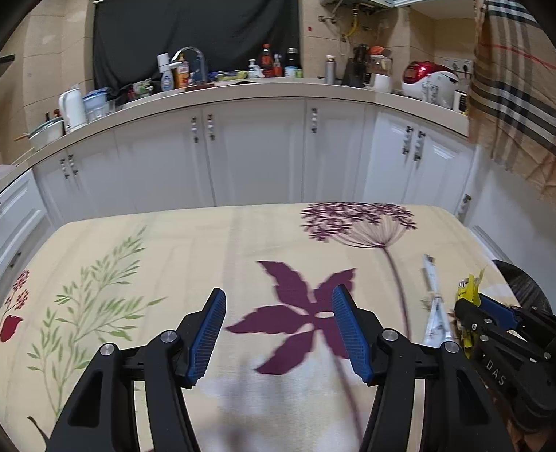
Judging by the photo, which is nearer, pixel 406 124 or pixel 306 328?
pixel 306 328

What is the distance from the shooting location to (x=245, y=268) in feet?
0.729

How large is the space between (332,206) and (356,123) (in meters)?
0.827

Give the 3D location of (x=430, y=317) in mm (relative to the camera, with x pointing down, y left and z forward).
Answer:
(80, -136, 152)

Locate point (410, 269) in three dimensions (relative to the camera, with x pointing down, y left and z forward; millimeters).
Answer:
(46, -145, 210)

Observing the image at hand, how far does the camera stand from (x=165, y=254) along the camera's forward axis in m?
0.239

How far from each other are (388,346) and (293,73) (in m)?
1.572

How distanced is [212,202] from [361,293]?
0.973 metres

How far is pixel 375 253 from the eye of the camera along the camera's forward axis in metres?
0.233

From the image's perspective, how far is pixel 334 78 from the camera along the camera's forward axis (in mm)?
1168

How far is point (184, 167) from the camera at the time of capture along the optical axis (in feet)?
3.043

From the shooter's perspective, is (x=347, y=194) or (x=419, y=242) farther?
(x=347, y=194)

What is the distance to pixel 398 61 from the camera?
94.7 centimetres

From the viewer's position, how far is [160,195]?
0.974 m

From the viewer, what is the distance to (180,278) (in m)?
0.210

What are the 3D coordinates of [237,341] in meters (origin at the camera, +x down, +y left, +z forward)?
(0.090, 0.032, 0.157)

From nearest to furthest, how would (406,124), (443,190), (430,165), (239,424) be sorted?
1. (239,424)
2. (443,190)
3. (430,165)
4. (406,124)

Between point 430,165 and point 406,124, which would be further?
point 406,124

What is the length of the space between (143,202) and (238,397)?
3.592ft

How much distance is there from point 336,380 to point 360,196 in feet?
3.860

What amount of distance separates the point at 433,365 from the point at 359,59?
4.863ft

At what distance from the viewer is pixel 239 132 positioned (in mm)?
888

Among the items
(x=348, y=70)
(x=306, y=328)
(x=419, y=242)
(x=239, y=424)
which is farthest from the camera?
(x=348, y=70)
